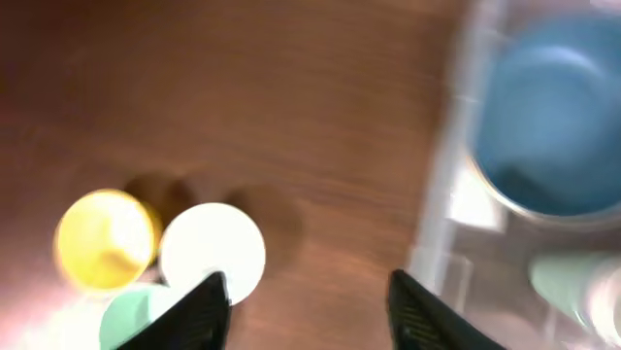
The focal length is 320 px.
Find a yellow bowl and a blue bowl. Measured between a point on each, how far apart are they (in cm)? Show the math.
Yellow bowl: pixel (109, 229), depth ≈ 41.8 cm
Blue bowl: pixel (548, 141), depth ≈ 36.0 cm
Offset across the image ≈ 55.6 cm
Depth offset = 41.8 - 36.0 = 5.8 cm
Distance = √(offset across the image² + depth offset²) = √(55.6² + 5.8²) = 55.9 cm
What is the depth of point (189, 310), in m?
0.069
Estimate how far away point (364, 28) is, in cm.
41.4
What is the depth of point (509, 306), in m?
0.375
